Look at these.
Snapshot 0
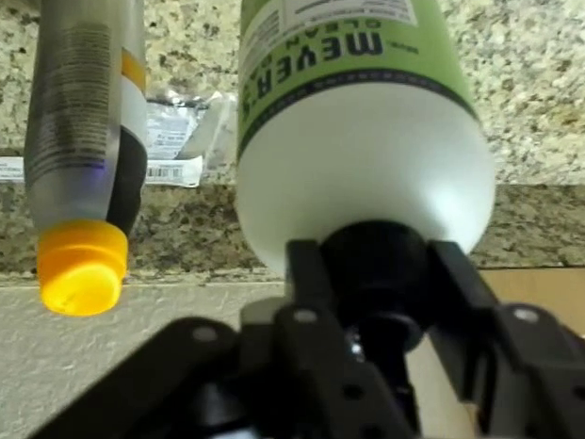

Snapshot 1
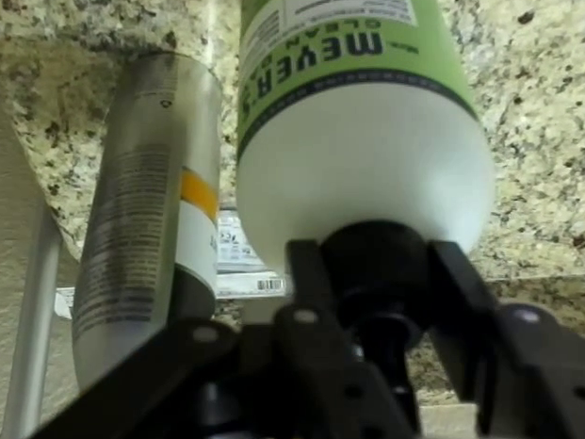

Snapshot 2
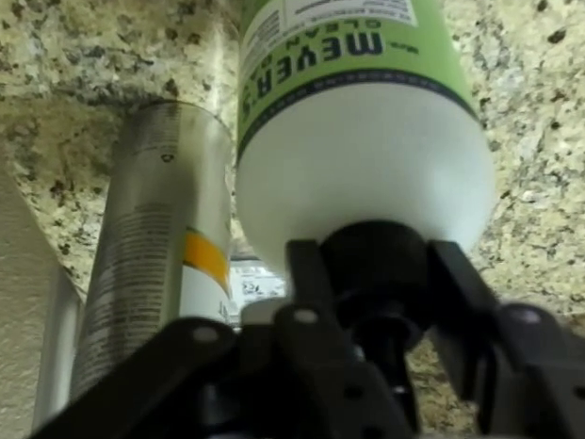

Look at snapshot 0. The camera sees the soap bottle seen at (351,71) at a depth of 166 mm.
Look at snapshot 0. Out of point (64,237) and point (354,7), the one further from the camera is point (64,237).
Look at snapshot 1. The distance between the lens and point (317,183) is 164 mm.
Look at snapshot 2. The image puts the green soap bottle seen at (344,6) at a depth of 188 mm.
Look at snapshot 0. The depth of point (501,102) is 471 mm.
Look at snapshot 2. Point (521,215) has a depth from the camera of 352 mm.
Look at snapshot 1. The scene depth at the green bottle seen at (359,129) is 162 mm.
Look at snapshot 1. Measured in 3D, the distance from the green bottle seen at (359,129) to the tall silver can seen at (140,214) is 122 mm.
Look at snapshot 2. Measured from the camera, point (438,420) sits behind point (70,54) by 115 mm.
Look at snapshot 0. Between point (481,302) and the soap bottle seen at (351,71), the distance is 63 mm.
